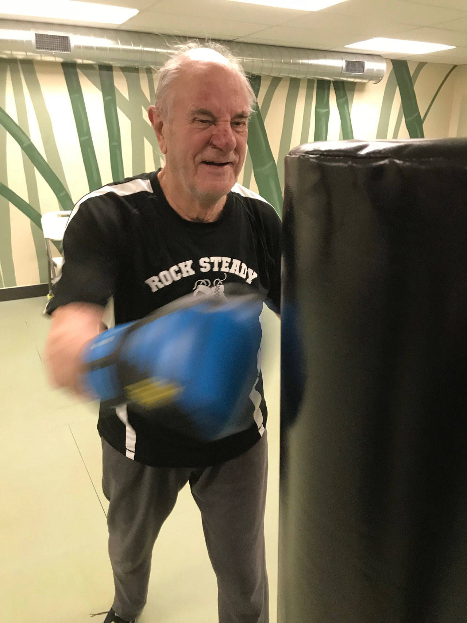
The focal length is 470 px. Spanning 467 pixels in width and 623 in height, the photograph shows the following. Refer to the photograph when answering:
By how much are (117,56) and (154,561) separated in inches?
162

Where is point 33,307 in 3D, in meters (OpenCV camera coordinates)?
(-1.89, -0.03, 4.42)

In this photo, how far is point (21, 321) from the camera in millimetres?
4039

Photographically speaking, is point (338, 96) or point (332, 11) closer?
point (332, 11)

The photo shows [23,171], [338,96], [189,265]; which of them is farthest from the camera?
[338,96]

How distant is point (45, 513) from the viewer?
1961 millimetres

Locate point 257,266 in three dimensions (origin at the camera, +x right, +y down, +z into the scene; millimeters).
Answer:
(57, -108, 1124)

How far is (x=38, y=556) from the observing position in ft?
5.79

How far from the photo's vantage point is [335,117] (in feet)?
19.5

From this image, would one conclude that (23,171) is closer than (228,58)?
No

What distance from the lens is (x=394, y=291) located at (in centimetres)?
46

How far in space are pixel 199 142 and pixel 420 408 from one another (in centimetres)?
73

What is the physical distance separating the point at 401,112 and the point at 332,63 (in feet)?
5.52

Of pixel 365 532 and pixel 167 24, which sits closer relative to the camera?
pixel 365 532

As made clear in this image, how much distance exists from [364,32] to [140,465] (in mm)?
4702

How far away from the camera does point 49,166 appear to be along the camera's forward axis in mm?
4535

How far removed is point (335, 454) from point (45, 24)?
15.0 ft

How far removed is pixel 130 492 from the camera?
1175 millimetres

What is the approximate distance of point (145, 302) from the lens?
103 centimetres

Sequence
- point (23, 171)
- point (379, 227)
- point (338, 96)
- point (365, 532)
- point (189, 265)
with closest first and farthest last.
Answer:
1. point (379, 227)
2. point (365, 532)
3. point (189, 265)
4. point (23, 171)
5. point (338, 96)

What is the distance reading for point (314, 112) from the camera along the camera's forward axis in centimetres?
577

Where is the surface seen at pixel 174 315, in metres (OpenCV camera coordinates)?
(-0.08, 0.01, 0.66)

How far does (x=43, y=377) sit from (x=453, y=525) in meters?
2.95
